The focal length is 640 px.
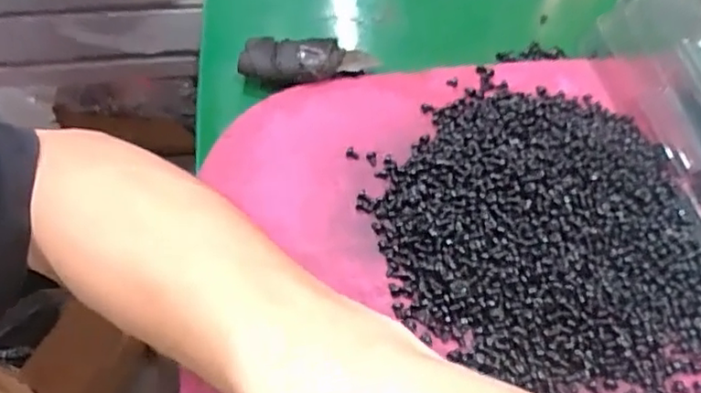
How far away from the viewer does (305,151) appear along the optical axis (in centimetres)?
30.3

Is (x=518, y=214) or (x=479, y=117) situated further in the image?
(x=479, y=117)

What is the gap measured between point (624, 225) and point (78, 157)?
0.798 feet

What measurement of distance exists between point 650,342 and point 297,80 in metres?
0.204

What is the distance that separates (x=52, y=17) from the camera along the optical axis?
41.9 centimetres

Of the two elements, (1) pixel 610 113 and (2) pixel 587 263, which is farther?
(1) pixel 610 113

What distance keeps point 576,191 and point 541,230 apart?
2.4cm

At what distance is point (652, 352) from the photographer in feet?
0.818

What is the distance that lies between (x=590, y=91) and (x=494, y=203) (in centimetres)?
10.2

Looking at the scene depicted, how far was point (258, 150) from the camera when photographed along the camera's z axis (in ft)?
0.994

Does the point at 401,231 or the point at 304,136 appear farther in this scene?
the point at 304,136

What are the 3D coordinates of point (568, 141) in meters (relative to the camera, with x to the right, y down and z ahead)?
(0.098, -0.025, 0.287)

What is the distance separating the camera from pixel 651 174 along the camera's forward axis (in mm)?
287

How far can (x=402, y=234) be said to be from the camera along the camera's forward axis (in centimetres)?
27.7

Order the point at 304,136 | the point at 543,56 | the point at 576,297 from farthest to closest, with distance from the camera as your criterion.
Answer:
1. the point at 543,56
2. the point at 304,136
3. the point at 576,297

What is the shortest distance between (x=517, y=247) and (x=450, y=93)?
0.099 m

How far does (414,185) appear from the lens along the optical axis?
289 millimetres

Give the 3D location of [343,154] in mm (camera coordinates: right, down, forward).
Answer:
(-3, -20, 304)

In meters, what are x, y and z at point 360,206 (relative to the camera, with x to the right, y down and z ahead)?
(0.004, 0.004, 0.290)

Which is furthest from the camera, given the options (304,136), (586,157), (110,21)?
(110,21)

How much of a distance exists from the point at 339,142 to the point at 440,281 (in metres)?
0.087

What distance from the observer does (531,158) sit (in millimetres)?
280

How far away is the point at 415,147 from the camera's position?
1.004 ft
